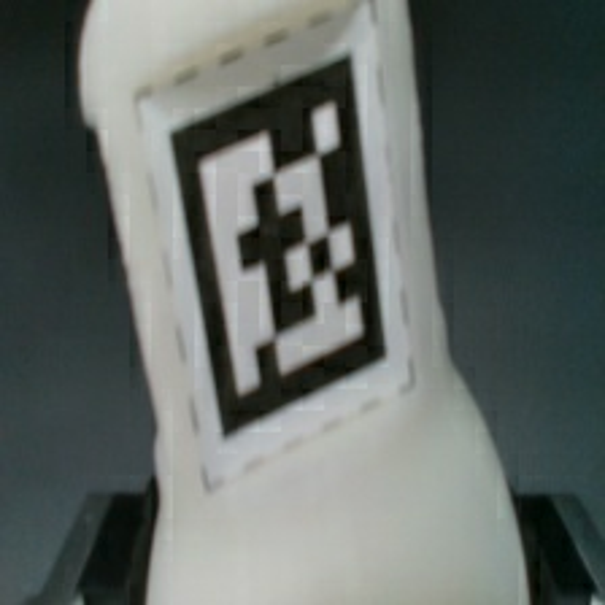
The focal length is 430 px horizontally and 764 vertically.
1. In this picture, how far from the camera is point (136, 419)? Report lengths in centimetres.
12.1 centimetres
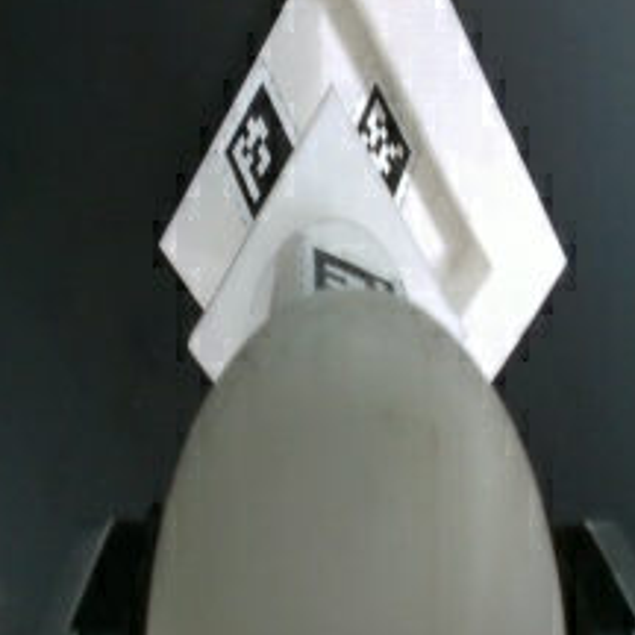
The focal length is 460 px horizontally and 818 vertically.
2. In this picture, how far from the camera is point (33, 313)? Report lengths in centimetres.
18.9 centimetres
